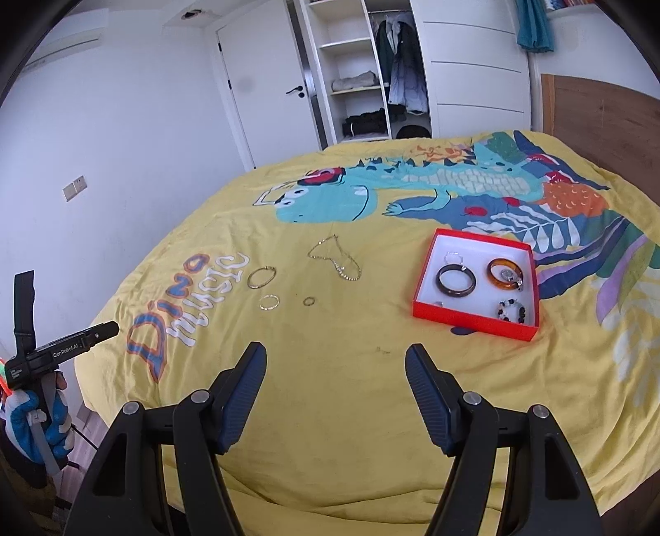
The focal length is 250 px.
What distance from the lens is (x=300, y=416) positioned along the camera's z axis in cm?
30.0

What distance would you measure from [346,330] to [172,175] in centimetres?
192.3

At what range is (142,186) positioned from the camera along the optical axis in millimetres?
1283

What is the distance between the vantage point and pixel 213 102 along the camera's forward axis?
1777 mm

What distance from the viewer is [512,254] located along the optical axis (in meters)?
0.417

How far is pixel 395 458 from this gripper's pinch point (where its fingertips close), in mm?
210

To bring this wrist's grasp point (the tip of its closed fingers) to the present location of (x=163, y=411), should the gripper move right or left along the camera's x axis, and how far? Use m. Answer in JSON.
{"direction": "left", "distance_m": 0.060}

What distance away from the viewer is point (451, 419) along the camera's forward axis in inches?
2.54

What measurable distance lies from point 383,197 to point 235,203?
1.970 ft

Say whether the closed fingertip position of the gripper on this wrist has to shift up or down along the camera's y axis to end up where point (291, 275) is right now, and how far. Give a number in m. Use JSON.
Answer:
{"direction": "up", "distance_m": 0.049}

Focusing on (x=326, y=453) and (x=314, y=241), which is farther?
(x=314, y=241)

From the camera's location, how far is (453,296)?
0.395 m

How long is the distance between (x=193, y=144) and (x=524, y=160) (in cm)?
228.0

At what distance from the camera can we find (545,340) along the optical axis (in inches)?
11.10

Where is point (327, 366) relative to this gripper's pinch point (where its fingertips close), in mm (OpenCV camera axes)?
(-13, 86, 224)

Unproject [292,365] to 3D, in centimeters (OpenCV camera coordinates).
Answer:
(-6.5, 12.6, 36.3)

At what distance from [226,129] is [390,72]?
166.0 cm

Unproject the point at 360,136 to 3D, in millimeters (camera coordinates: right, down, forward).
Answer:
(176, -1042, 1612)

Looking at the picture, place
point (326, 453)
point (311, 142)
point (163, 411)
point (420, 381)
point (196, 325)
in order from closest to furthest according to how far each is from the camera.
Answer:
point (163, 411) → point (420, 381) → point (326, 453) → point (196, 325) → point (311, 142)

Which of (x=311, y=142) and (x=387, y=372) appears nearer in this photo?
(x=387, y=372)

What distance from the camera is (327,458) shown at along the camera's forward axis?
0.251m

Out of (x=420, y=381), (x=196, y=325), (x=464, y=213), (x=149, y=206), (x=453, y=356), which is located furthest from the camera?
(x=149, y=206)

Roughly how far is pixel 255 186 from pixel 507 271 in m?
1.037

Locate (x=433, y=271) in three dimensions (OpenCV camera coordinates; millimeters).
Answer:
(180, -18, 448)

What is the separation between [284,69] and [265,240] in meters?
1.884

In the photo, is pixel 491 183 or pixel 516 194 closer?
pixel 516 194

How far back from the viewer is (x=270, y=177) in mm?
1117
